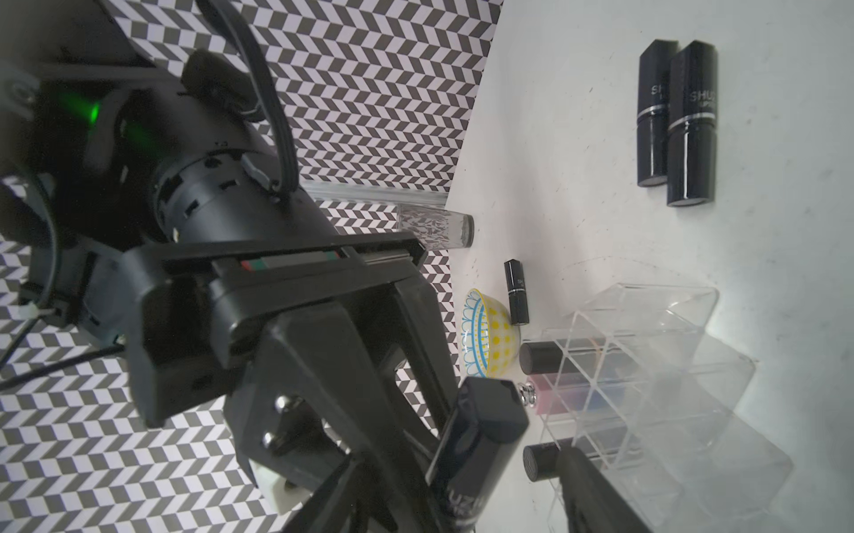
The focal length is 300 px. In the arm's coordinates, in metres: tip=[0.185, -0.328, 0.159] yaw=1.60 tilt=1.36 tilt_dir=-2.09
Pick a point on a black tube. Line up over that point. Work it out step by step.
Black tube: at (692, 143)
Where the gripper would land: (777, 415)
Error right in the image ~ -0.013 m
Error up in the image ~ 0.120 m
Image right, in the arm's axes = (cos(yaw), sin(yaw)) = (cos(1.60), sin(1.60)) = (-0.029, 1.000)
Image up, in the arm's axes = (-sin(yaw), cos(yaw)) = (-1.000, -0.029)
Move = error right * image right + error up * image up = -0.013 * (-0.029, 1.000) + 0.120 * (-1.000, -0.029) = (-0.120, -0.016) m
New position = tip + move = (0.185, -0.328) + (-0.120, -0.016) = (0.065, -0.344) m
Distance to move = sqrt((-0.120)**2 + (-0.016)**2) = 0.121 m
Lined up before the move (within 0.02 m)? 0.121 >= 0.02, so no
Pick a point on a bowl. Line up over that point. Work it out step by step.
Bowl: at (490, 337)
Where the gripper would land: (777, 415)
Error right in the image ~ -0.238 m
Error up in the image ~ 0.012 m
Image right, in the arm's axes = (cos(yaw), sin(yaw)) = (cos(1.60), sin(1.60)) = (-0.029, 1.000)
Image up, in the arm's axes = (-sin(yaw), cos(yaw)) = (-1.000, -0.029)
Move = error right * image right + error up * image up = -0.238 * (-0.029, 1.000) + 0.012 * (-1.000, -0.029) = (-0.005, -0.238) m
New position = tip + move = (0.185, -0.328) + (-0.005, -0.238) = (0.180, -0.566) m
Distance to move = sqrt((-0.005)**2 + (-0.238)**2) = 0.238 m
Lined up before the move (within 0.02 m)? 0.238 >= 0.02, so no
